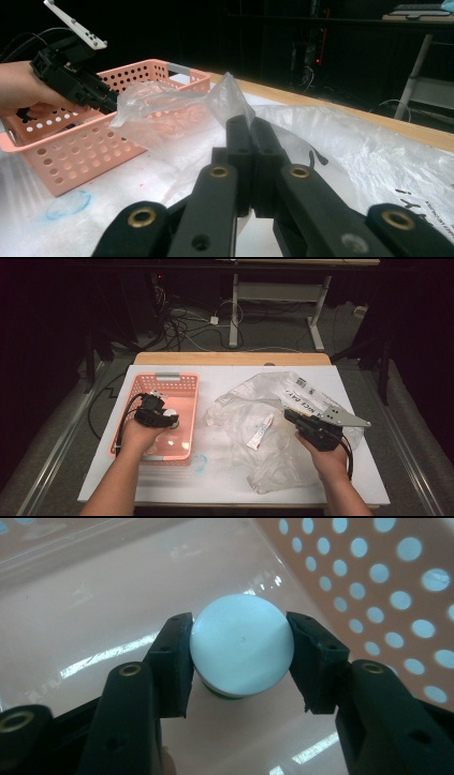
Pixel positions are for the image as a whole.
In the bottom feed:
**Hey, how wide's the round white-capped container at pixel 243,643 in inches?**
1.5 in.

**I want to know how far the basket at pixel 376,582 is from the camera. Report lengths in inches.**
4.2 in.

